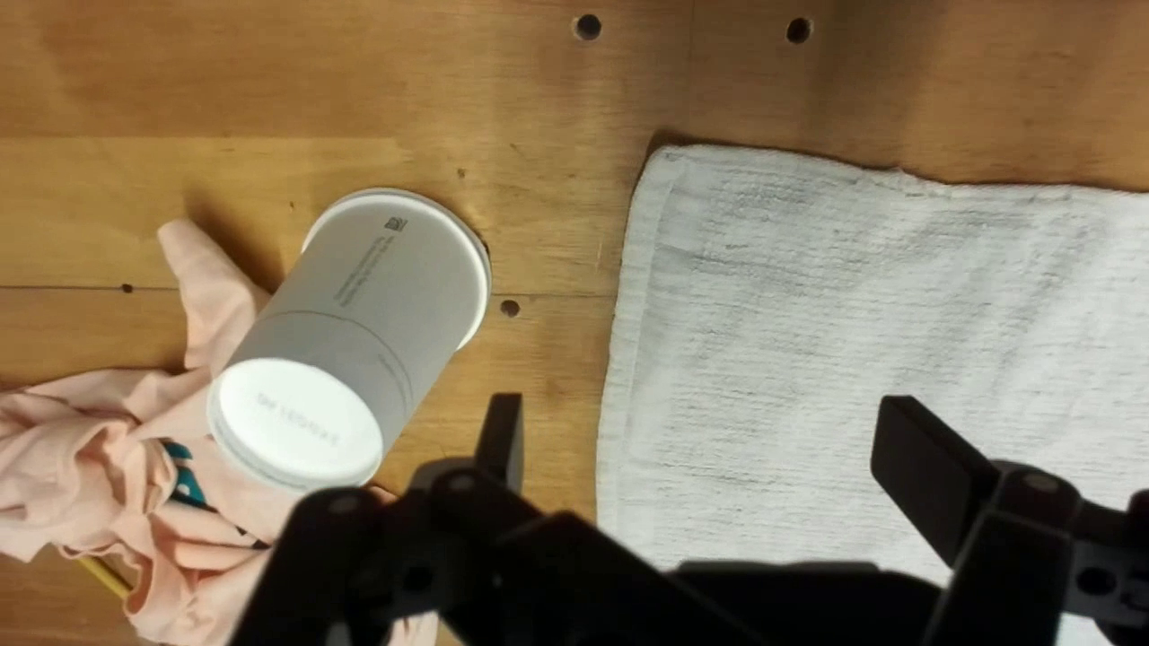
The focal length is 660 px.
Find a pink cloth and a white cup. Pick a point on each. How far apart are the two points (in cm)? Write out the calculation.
Pink cloth: pixel (85, 423), depth ≈ 35.6 cm
White cup: pixel (372, 312), depth ≈ 23.9 cm
Difference in the image plane ≈ 20.0 cm
Depth difference = 35.6 − 23.9 = 11.7 cm
Straight-line distance = √(difference in the image plane² + depth difference²) = √(20.0² + 11.7²) = 23.2 cm
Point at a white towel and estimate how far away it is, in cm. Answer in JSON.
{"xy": [836, 285], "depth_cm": 30.1}
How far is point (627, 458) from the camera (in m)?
0.367
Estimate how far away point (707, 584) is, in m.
0.091
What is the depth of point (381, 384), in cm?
22.5
